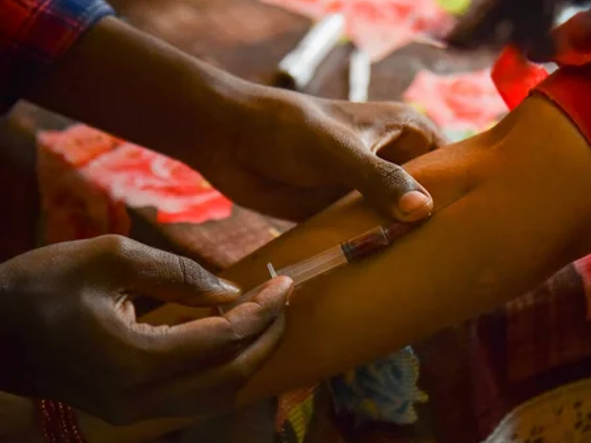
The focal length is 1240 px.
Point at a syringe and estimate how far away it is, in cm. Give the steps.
Pixel: (335, 256)
Endpoints: (219, 309), (419, 222)
Apparent span = sqrt((419 - 219)^2 + (309 - 222)^2) = 218 px
Actual span: about 9.8 cm
Depth = focal length * actual span / apparent span = 1240 * 9.8 / 218 = 55.7 cm
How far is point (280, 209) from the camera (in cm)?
64.1
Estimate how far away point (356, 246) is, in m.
0.557
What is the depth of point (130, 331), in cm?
49.4
